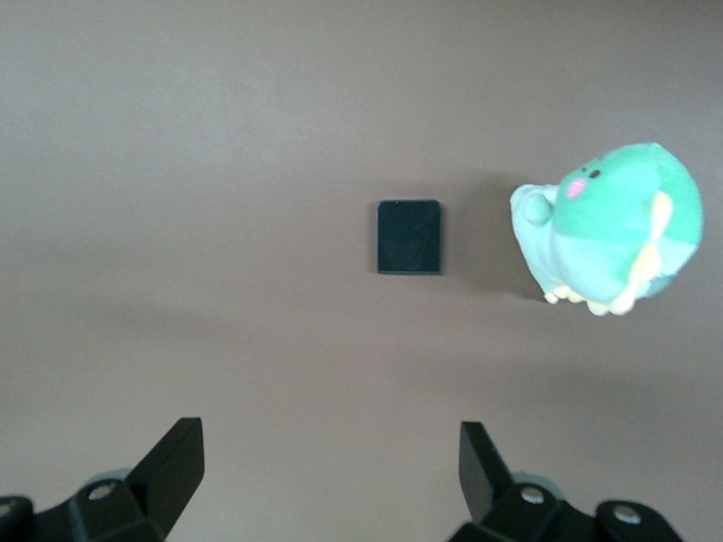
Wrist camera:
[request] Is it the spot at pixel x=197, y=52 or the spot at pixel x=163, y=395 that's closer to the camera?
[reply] The spot at pixel x=197, y=52
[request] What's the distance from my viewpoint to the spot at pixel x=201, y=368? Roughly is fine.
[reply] About 56 centimeters
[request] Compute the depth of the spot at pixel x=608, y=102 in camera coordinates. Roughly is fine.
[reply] About 46 centimeters
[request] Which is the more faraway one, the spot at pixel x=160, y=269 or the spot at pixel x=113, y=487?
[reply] The spot at pixel x=160, y=269
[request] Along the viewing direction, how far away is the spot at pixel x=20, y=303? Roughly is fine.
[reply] About 57 centimeters
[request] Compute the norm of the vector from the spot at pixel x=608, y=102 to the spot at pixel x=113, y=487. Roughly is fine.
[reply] About 53 centimeters
